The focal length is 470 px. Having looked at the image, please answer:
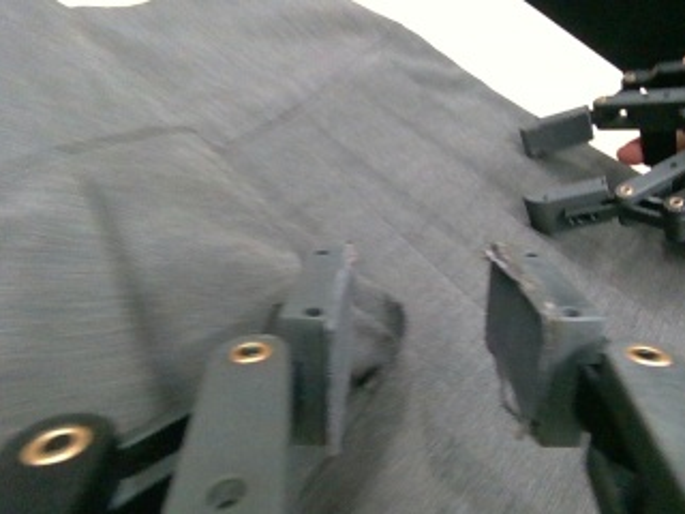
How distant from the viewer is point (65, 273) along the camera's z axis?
0.161 meters

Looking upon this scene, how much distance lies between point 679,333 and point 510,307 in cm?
18.5

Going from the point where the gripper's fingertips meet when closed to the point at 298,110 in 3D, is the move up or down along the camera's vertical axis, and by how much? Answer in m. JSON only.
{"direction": "up", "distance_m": 0.083}

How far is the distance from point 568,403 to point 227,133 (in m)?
0.188

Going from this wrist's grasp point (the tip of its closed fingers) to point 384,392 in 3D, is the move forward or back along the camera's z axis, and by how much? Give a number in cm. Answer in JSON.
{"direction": "forward", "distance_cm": 5.5}

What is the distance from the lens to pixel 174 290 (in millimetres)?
166

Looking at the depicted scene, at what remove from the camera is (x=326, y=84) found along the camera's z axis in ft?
0.850

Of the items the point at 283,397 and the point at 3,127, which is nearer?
the point at 283,397

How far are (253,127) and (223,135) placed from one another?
1.6 centimetres

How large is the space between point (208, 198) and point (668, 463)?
176 millimetres

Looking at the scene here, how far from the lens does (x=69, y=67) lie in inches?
8.66

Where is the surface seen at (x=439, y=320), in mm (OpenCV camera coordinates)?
(41, 26, 192)

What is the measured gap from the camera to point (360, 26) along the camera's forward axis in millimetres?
297

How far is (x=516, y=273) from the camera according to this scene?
9.2 centimetres

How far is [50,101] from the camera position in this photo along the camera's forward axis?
0.205 m

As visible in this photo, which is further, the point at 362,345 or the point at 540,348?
the point at 362,345

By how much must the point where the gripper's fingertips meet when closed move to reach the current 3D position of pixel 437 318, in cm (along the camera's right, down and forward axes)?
(2.1, 1.8, 8.1)

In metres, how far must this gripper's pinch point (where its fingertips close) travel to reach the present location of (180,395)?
0.086

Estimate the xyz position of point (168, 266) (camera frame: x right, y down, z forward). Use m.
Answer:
(-0.061, 0.003, 0.171)

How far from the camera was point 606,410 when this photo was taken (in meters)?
0.065

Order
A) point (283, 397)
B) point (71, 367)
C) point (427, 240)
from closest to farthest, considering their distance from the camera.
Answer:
point (283, 397) → point (71, 367) → point (427, 240)

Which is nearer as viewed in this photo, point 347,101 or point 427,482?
point 427,482

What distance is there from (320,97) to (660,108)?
179 mm

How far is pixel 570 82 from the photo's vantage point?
0.349 metres

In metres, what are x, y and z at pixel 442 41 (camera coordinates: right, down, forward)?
(0.073, -0.158, 0.335)

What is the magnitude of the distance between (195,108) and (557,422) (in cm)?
20.8

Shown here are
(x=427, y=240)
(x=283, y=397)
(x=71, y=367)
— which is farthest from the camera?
(x=427, y=240)
